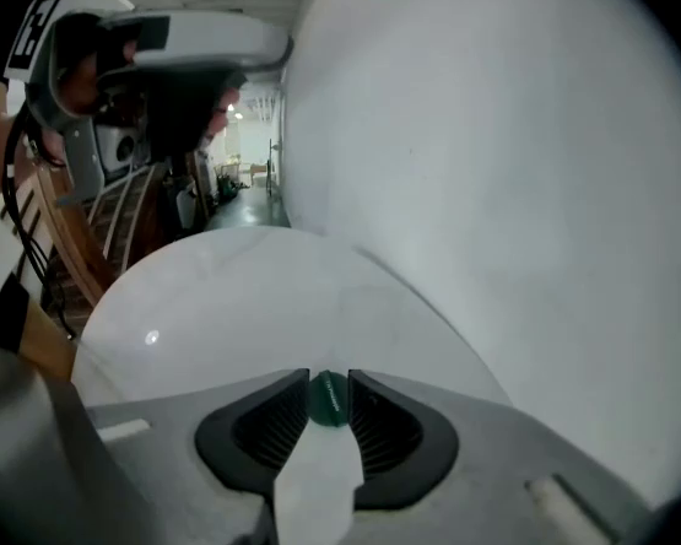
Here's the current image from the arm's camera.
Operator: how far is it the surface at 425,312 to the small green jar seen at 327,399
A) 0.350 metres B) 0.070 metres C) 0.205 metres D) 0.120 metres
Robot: C
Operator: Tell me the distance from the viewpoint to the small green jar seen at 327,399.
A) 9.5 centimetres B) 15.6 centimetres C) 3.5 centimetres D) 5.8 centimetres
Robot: B
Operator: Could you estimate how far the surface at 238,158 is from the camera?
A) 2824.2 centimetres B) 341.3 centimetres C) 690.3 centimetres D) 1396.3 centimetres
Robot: B
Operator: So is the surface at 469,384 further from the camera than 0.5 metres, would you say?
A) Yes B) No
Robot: B
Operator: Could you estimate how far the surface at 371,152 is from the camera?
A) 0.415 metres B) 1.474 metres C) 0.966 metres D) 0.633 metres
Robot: A
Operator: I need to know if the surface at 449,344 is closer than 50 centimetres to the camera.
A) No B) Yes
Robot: B
